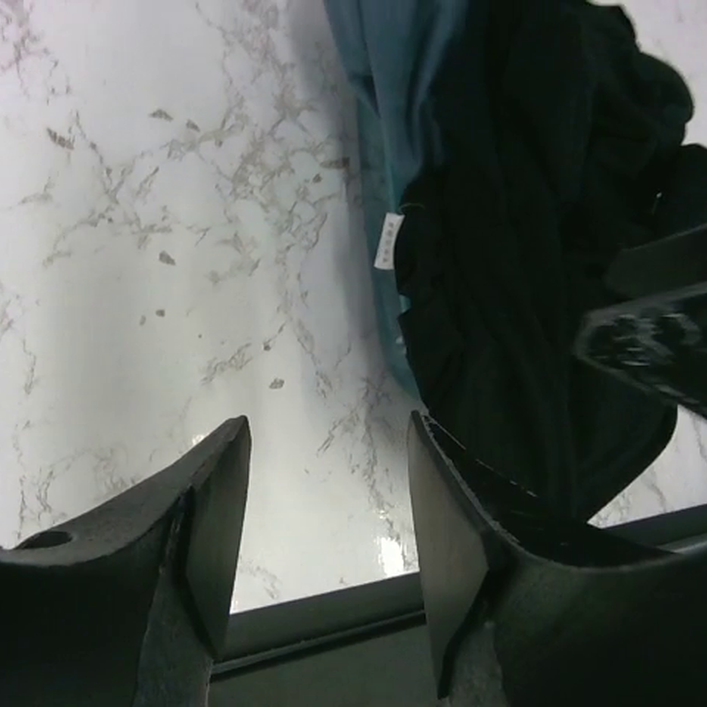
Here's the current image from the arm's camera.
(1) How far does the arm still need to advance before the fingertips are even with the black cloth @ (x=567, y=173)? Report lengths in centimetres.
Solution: 20
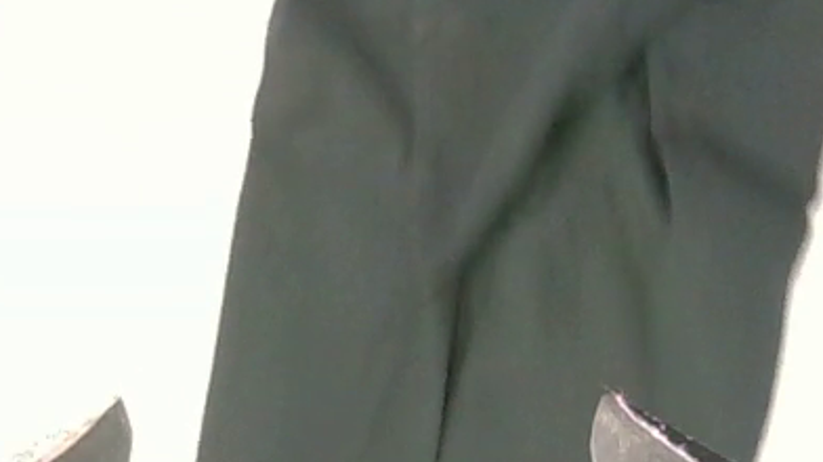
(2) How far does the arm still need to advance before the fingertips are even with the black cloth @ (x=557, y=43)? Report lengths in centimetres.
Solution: 23
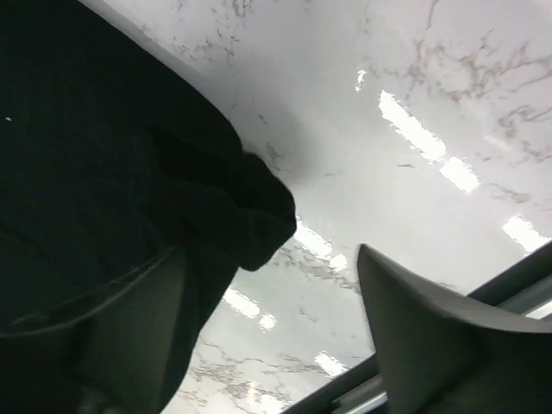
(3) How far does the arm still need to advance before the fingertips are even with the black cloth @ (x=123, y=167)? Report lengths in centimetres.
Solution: 8
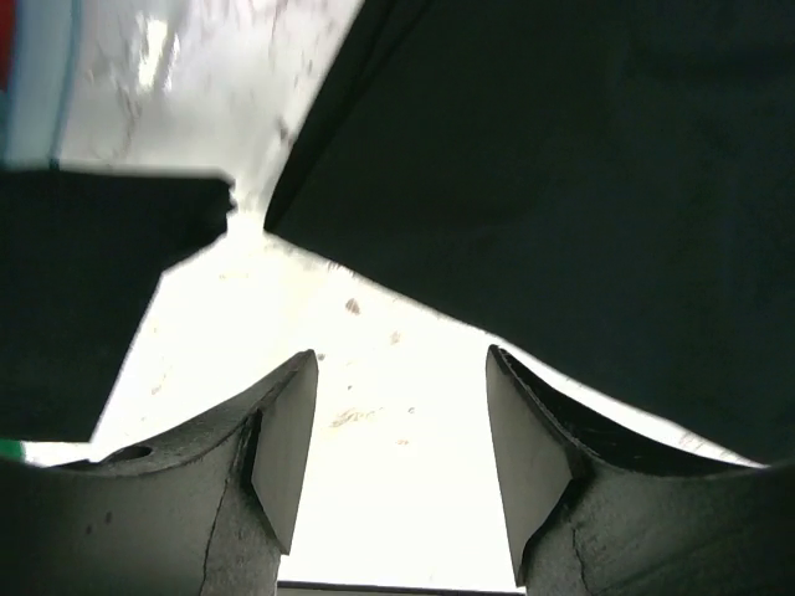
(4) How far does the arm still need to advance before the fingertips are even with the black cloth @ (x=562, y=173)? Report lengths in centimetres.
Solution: 12
